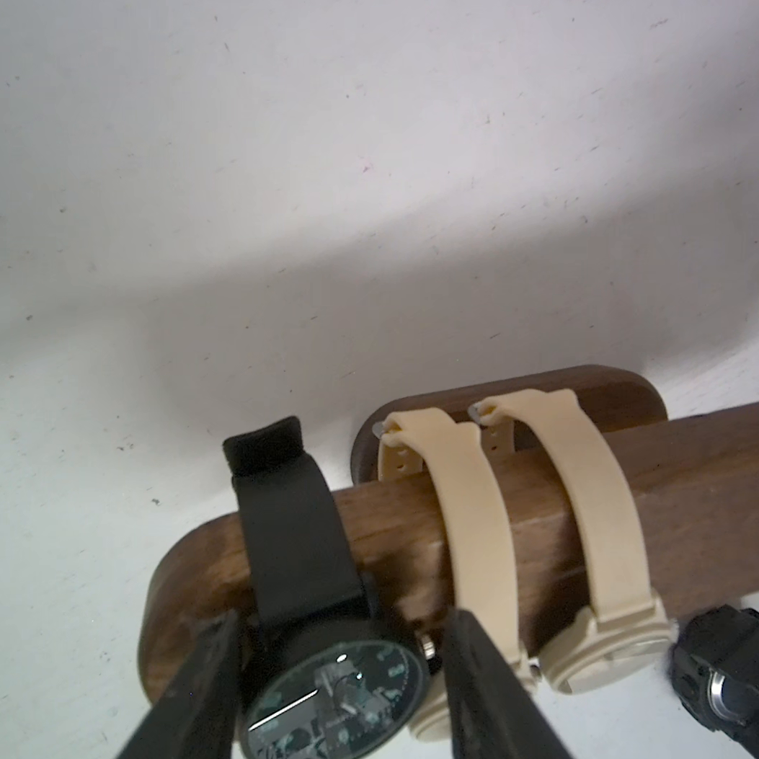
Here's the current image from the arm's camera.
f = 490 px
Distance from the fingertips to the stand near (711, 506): 94 mm.
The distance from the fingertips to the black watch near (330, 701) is 12 mm.
